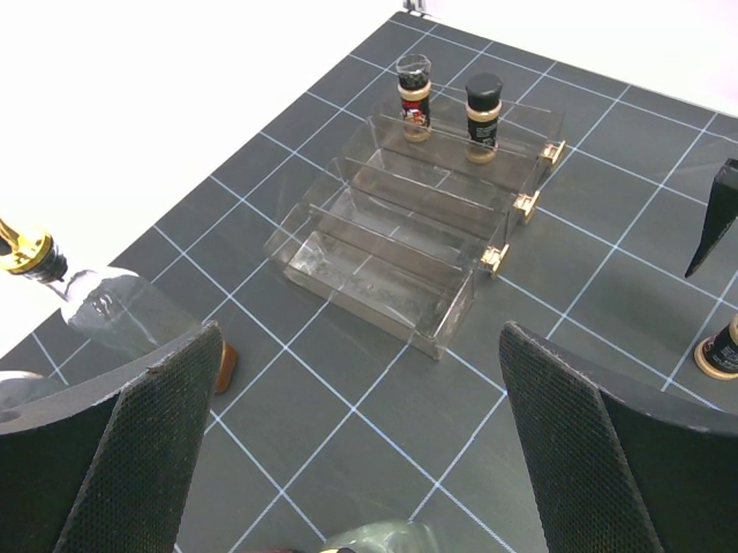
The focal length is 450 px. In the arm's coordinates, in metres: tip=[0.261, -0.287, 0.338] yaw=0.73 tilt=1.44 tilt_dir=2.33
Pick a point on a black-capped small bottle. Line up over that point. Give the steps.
Black-capped small bottle: at (486, 85)
Where the gripper would land: (435, 480)
Offset right in the image ≈ 0.097 m
Offset up in the image ≈ 0.386 m
Image right, in the arm's axes = (cos(yaw), sin(yaw)) = (cos(0.73), sin(0.73)) = (0.745, 0.667)
Image up, in the arm's axes = (-sin(yaw), cos(yaw)) = (-0.667, 0.745)
Move = offset right * image right + offset up * image up = 0.097 * (0.745, 0.667) + 0.386 * (-0.667, 0.745) = (-0.185, 0.352) m
New position = tip + move = (0.261, -0.287) + (-0.185, 0.352) = (0.076, 0.065) m
Distance to move = sqrt((-0.185)^2 + 0.352^2) = 0.398 m
Lined up to begin with (within 0.02 m)? 0.398 >= 0.02, so no
